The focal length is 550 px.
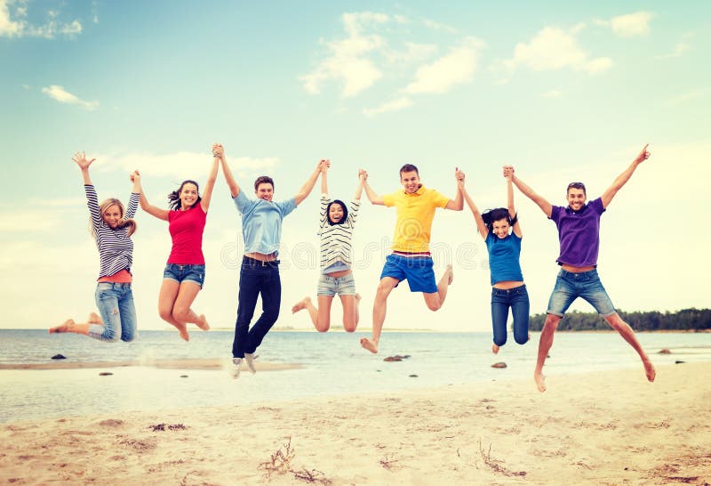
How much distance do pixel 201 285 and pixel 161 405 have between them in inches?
846

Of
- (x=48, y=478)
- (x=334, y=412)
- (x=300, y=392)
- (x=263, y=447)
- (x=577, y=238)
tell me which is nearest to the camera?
(x=577, y=238)

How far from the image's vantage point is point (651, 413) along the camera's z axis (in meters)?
21.1

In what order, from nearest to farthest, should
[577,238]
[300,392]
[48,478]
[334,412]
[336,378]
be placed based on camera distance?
[577,238]
[48,478]
[334,412]
[300,392]
[336,378]

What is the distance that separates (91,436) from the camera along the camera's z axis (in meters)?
18.3

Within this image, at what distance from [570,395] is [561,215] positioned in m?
18.6

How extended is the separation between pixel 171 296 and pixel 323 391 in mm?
25628

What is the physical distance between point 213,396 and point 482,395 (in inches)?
574

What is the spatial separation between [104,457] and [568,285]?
45.8 feet

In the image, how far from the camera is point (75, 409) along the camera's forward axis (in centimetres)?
2684

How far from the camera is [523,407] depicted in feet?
75.6

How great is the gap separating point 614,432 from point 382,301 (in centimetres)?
1354

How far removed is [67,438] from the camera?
17906 millimetres

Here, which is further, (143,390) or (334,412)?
(143,390)

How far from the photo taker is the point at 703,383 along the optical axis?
26.6m

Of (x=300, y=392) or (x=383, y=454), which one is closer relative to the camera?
(x=383, y=454)

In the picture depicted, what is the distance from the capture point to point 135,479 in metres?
14.5

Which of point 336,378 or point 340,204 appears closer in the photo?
point 340,204

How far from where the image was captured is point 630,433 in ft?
62.2

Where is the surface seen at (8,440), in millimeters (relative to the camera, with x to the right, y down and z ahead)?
(-11074, 6281, 17672)

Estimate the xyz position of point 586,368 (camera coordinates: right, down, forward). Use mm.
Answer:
(18453, 10062, 44312)

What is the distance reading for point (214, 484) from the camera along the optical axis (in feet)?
46.5

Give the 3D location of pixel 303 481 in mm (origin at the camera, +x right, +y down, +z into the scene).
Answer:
(-1371, 6268, 14602)
